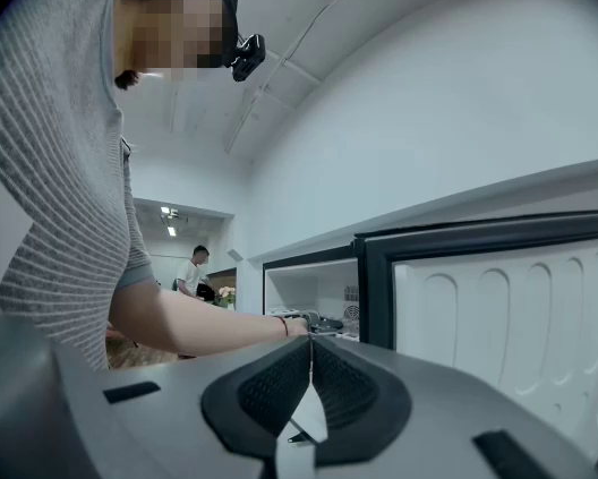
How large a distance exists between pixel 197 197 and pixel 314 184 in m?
1.682

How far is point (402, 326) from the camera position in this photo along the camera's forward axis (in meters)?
0.149

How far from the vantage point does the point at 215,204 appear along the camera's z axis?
2230 millimetres

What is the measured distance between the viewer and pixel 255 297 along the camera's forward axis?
6.683 feet

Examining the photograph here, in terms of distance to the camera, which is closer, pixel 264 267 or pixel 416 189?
pixel 264 267

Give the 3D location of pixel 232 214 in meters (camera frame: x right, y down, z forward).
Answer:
(-0.937, -0.359, 2.359)

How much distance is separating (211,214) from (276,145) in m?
1.295

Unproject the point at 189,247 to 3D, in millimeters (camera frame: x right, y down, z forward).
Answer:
(-2738, 161, 3924)

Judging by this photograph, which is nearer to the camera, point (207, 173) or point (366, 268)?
point (366, 268)

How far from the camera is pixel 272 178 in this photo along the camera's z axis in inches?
73.93

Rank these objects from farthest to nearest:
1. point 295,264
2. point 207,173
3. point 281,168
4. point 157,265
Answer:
point 157,265, point 207,173, point 281,168, point 295,264

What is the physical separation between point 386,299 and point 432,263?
63 mm

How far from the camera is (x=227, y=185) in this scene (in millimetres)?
2360

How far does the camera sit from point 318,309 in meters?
0.593

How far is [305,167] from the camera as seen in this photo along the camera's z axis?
138.1 centimetres

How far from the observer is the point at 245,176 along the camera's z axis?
8.330ft

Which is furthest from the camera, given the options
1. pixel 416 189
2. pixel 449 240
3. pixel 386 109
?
pixel 386 109

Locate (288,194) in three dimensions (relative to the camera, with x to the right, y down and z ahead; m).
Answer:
(-0.099, -0.415, 1.552)

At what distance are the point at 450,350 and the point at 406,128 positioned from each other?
0.960 meters

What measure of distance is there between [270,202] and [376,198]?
1.256 metres

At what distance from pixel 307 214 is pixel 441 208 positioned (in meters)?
0.872

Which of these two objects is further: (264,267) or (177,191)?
(177,191)

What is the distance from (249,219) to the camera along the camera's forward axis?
2.254m
